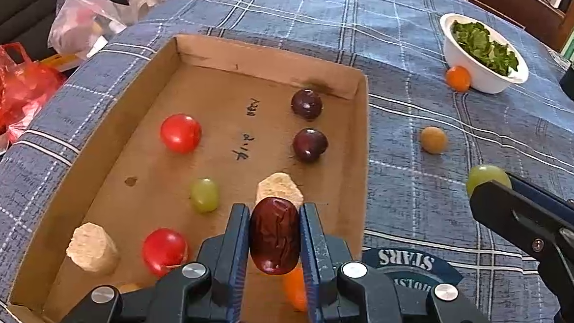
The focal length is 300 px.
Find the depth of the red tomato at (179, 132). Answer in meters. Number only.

0.231

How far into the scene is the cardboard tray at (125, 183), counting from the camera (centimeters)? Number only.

22.5

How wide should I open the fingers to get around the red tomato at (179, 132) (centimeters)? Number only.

3.3

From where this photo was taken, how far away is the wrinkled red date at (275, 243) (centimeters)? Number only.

10.8

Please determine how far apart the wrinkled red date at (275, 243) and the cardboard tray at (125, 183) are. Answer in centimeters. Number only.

16.9

